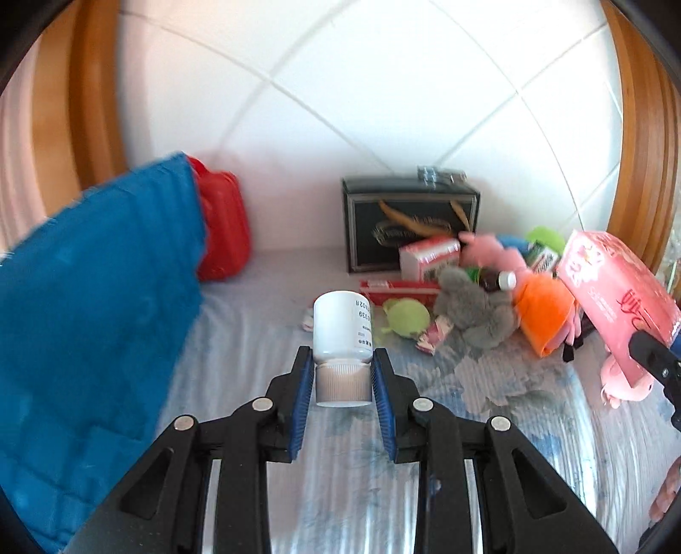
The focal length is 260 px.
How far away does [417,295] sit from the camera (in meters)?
0.427

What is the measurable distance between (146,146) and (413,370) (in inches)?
31.63

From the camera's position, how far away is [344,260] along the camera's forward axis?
0.599 metres

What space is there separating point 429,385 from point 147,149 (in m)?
0.824

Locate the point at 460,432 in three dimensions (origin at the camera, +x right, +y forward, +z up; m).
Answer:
(0.037, 0.064, -0.043)

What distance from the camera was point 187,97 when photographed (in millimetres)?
423

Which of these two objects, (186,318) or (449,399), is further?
(186,318)

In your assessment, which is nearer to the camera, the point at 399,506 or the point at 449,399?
the point at 399,506

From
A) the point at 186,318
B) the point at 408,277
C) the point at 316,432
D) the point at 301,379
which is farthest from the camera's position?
the point at 408,277

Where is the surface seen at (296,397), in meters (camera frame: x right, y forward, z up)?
(-0.014, 0.081, -0.036)

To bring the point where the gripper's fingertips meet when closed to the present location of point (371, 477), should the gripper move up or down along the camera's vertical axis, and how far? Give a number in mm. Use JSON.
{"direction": "down", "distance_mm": 172}

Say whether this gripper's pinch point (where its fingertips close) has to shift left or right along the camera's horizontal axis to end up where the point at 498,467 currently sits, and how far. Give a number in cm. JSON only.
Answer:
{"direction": "right", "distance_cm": 4.0}

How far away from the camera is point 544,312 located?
0.301 meters

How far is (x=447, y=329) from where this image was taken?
1.243ft

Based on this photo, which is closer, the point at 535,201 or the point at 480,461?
the point at 480,461

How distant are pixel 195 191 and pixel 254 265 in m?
0.248

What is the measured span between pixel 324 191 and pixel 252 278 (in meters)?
0.257

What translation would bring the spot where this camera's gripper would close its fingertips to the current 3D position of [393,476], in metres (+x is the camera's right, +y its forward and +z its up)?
(0.060, 0.097, -0.171)

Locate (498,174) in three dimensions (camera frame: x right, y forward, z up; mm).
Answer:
(398, 517, 281)

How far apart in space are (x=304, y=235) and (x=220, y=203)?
23.7 centimetres

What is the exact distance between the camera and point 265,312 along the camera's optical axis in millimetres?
470

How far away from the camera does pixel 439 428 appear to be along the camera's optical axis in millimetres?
61

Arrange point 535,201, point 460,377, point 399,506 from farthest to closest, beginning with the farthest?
point 535,201
point 460,377
point 399,506

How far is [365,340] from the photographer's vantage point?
4.51 inches

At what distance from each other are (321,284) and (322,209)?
194mm

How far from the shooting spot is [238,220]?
0.519m

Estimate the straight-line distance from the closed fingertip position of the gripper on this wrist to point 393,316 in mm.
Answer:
271
